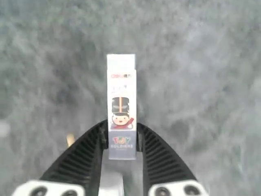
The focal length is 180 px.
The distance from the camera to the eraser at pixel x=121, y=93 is 112 mm.
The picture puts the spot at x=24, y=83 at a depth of 122 mm.
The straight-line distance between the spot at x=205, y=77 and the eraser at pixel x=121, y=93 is 57 mm.
